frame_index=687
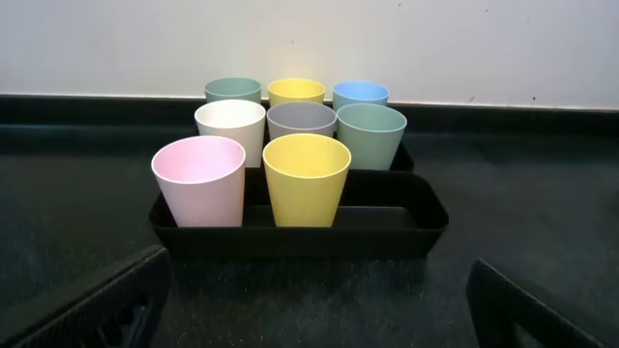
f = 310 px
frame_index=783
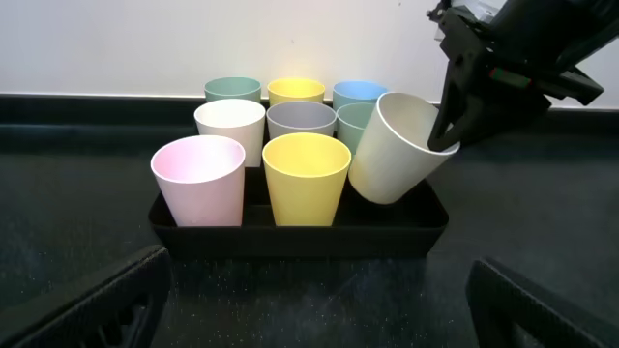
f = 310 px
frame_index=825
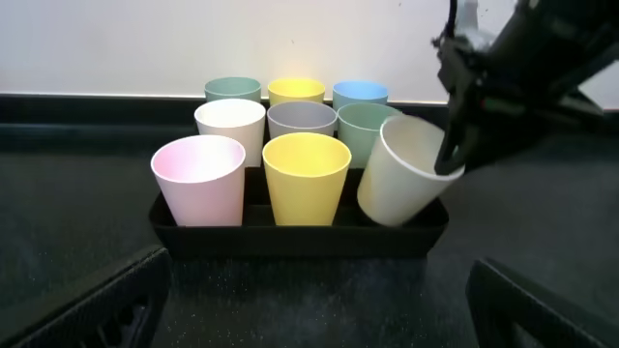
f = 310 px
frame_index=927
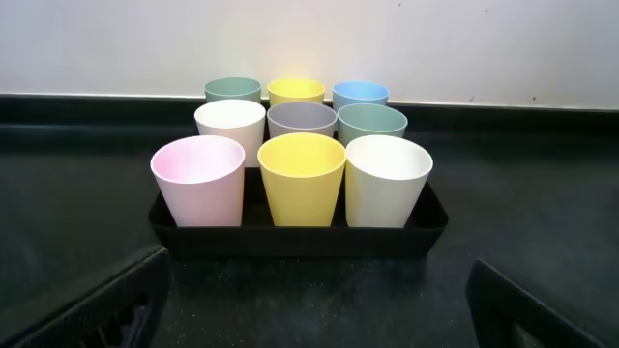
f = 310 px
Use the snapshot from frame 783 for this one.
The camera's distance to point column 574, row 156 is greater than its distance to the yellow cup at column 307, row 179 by 236 millimeters.
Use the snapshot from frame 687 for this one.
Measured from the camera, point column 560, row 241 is 319 millimeters away.
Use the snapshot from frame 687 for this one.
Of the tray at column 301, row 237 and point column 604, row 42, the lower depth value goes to the tray at column 301, row 237.
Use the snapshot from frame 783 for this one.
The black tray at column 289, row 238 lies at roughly 273 millimeters from the camera.
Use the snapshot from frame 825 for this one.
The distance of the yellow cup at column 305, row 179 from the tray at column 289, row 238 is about 60 millimeters.
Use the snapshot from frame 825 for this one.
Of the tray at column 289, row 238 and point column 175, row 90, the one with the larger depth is point column 175, row 90.
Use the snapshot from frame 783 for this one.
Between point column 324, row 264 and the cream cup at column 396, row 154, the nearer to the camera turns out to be the cream cup at column 396, row 154.
